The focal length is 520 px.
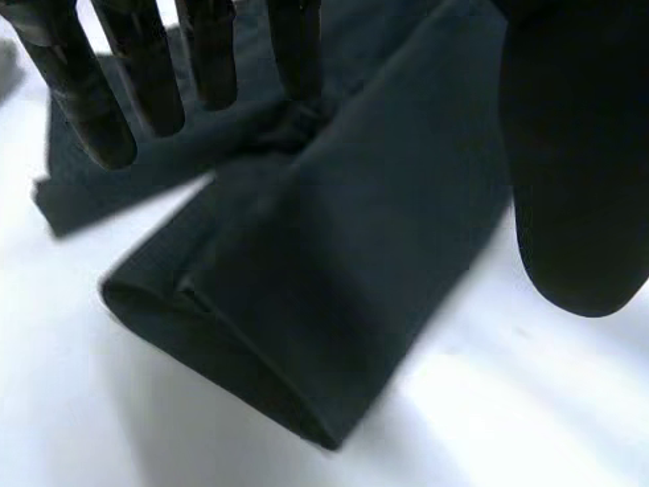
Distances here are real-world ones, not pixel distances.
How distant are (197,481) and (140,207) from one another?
0.183 meters

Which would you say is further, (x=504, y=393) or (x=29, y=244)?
(x=29, y=244)

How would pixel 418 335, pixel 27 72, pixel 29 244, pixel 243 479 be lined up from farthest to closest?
pixel 27 72 → pixel 29 244 → pixel 418 335 → pixel 243 479

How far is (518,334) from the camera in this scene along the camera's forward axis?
214mm

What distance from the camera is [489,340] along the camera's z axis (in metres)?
0.214

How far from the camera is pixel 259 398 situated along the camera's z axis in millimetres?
207

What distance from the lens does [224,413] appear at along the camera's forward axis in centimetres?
20.7

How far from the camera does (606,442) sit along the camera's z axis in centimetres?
18.1

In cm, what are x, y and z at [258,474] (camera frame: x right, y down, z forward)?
(-2.4, 8.5, 18.7)

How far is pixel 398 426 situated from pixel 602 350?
8.6 cm

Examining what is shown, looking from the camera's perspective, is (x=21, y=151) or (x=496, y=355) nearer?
(x=496, y=355)

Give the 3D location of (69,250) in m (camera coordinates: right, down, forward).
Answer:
(-0.150, 0.004, 0.298)

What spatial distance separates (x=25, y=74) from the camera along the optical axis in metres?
0.499

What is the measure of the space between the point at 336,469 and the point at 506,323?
0.303 ft

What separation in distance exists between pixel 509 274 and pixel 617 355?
0.176ft

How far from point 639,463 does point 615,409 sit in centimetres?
1.9

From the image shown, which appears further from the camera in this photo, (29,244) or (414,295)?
(29,244)

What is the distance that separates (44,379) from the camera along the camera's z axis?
0.232 metres

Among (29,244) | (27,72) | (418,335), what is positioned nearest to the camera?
(418,335)

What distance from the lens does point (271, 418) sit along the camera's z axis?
203 millimetres

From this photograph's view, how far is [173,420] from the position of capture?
20.8cm

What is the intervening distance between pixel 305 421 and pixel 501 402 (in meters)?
0.074

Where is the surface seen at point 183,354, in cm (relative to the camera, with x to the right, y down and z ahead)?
(-6.3, 5.0, 22.9)
